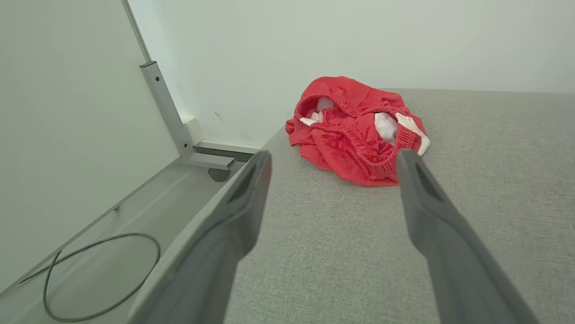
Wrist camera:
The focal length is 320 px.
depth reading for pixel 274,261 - 29.1 centimeters
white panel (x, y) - 15,99
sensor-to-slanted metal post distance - 100.3 centimeters
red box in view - 0
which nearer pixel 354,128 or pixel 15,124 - pixel 354,128
